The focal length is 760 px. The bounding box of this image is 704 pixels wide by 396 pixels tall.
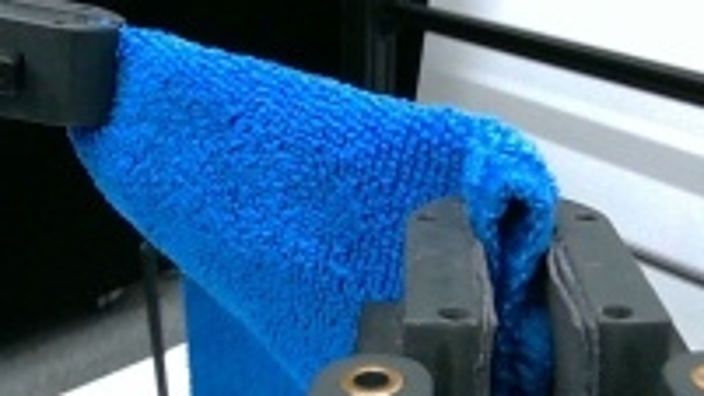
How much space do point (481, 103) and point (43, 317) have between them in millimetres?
1036

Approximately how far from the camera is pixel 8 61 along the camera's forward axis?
173 millimetres

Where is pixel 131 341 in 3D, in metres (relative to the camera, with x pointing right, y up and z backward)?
(-0.477, -0.316, -1.723)

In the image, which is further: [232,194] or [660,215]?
[660,215]

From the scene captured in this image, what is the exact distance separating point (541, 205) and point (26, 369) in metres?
1.699

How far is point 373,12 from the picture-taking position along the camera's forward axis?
146.0 cm

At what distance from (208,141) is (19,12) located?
0.178 ft

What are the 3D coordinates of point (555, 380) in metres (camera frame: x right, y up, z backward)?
(0.024, -0.021, -0.086)

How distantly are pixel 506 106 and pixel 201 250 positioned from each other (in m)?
1.527

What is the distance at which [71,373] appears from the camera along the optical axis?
1.617 m

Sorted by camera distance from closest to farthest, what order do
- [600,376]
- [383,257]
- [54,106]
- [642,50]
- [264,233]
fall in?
1. [600,376]
2. [383,257]
3. [264,233]
4. [54,106]
5. [642,50]

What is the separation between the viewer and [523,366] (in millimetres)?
90

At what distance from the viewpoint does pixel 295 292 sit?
0.153 metres

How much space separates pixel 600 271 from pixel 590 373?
0.59 inches

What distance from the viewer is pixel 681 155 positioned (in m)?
1.347

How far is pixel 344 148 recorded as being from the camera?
133mm

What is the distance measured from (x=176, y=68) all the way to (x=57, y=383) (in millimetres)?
1565

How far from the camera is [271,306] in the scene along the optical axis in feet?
0.534

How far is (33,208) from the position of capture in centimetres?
154.4

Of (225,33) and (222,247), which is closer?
(222,247)

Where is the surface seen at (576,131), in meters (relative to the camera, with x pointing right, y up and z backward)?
(0.458, 0.135, -1.515)

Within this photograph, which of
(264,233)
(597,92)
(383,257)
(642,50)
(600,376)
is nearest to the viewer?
(600,376)

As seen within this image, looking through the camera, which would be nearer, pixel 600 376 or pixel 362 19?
pixel 600 376
